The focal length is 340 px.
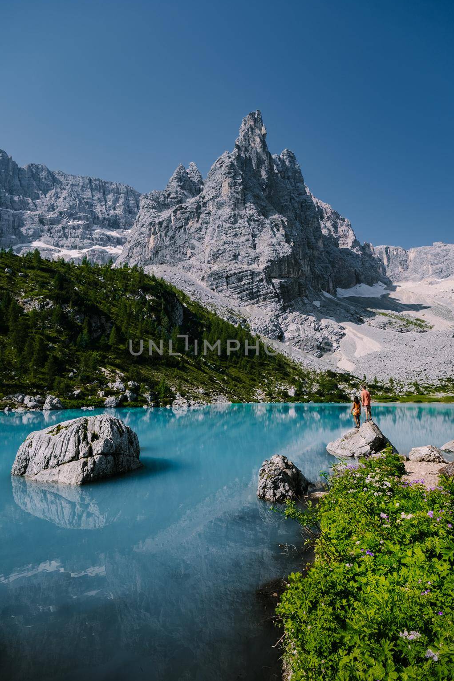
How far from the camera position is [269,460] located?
1956cm

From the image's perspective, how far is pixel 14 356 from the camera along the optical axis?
261 ft

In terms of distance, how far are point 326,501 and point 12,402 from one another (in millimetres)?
71300

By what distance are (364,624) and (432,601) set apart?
86 centimetres

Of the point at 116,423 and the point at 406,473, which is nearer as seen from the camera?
the point at 406,473

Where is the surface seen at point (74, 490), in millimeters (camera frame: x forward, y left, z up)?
(19596, 8855, -8829)

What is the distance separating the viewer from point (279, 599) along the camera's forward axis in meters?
9.45

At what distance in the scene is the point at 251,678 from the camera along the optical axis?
6.88 meters

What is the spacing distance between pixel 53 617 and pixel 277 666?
586cm

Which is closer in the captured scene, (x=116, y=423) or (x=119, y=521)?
(x=119, y=521)

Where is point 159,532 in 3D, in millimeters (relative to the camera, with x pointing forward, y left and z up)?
(14080, 2826, -8127)

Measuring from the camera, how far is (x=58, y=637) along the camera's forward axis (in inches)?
318

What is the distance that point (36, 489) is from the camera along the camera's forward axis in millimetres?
19819

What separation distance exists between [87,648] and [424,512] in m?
8.14

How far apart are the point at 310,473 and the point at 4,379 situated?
71.3m

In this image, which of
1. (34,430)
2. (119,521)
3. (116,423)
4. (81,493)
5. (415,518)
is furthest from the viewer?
(34,430)

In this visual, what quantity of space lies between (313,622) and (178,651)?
5147 millimetres

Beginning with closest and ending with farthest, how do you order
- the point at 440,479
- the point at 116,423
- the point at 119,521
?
the point at 440,479 < the point at 119,521 < the point at 116,423

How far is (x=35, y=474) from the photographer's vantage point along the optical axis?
851 inches

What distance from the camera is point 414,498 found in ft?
25.4

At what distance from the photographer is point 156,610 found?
356 inches

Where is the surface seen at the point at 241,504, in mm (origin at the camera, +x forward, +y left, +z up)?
(17098, -717, -8445)

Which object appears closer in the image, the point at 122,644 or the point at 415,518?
the point at 415,518
